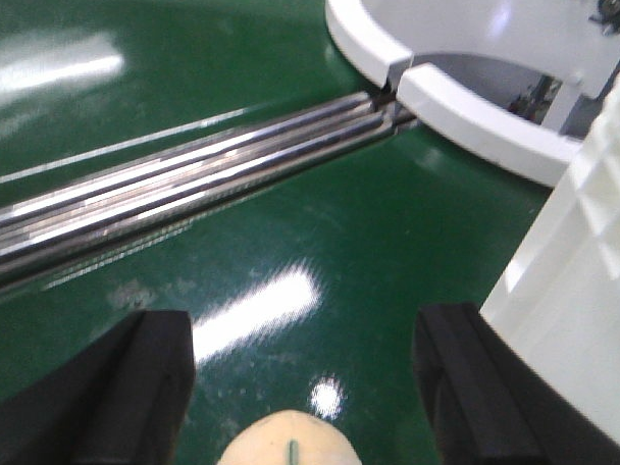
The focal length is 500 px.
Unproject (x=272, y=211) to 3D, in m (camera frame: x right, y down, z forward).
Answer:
(-0.033, -0.019, 0.445)

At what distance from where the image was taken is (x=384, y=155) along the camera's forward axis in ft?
1.655

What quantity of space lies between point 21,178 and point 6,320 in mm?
149

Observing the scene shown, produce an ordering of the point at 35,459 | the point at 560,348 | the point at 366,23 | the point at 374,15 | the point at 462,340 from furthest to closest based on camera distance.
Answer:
the point at 374,15
the point at 366,23
the point at 560,348
the point at 462,340
the point at 35,459

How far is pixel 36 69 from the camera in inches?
21.75

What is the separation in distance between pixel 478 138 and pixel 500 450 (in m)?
0.451

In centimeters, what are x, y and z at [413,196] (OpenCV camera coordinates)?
(9.6, -3.4, 47.0)

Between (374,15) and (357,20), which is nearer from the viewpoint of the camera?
(357,20)

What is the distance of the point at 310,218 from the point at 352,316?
0.101m

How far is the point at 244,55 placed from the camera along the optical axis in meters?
0.602

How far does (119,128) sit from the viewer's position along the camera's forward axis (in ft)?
1.647

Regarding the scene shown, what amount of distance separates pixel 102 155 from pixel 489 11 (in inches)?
29.76

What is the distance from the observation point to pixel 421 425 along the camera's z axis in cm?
33.7

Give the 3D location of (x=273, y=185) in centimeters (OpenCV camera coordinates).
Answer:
(-3.5, -4.5, 47.3)

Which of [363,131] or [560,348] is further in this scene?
[363,131]

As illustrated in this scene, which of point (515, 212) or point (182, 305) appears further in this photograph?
point (515, 212)

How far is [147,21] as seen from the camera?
0.637 meters

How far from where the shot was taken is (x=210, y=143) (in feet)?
1.633

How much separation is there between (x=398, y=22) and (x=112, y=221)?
0.675 meters

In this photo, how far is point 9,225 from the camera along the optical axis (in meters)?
0.411

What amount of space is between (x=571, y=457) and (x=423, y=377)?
0.038 metres

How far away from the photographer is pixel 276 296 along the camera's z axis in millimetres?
390

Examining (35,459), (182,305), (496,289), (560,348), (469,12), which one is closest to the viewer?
(35,459)
